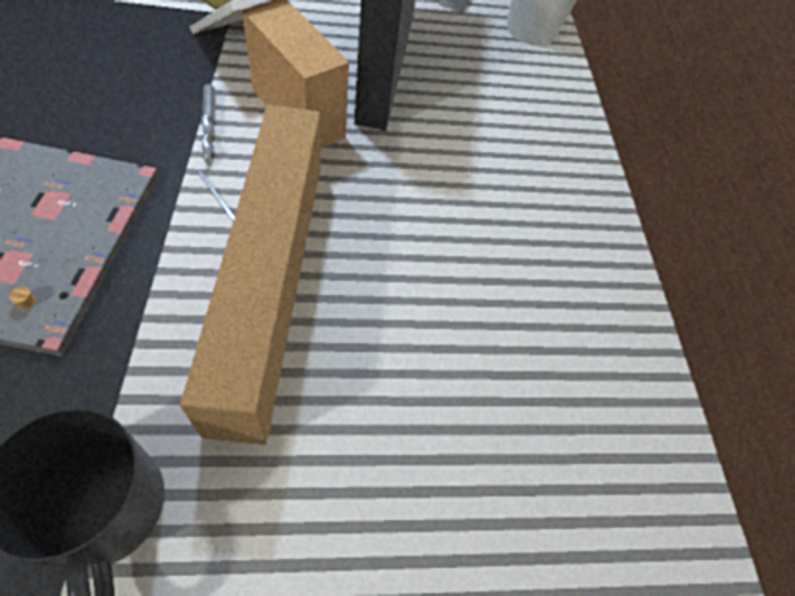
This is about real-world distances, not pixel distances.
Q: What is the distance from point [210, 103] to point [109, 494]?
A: Approx. 34.5 cm.
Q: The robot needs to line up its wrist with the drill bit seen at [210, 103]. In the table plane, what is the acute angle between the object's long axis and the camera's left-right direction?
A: Approx. 81 deg.
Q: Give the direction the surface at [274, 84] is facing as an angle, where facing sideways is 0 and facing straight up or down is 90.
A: Approx. 0 deg.
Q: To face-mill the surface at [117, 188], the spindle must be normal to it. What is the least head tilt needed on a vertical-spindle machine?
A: Approx. 0 deg.
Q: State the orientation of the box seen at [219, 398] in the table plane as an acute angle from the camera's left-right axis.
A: Approx. 86 deg.
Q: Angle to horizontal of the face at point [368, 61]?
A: Approx. 90 deg.
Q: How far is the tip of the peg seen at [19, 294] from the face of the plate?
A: Approx. 1.1 cm.
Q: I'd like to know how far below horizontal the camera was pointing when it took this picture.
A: Approx. 58 deg.
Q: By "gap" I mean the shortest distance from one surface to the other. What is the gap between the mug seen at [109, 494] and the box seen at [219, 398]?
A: Approx. 2.8 cm.
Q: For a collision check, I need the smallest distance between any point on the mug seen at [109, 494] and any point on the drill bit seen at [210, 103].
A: Approx. 24.4 cm.
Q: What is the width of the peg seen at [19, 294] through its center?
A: Approx. 1.3 cm.
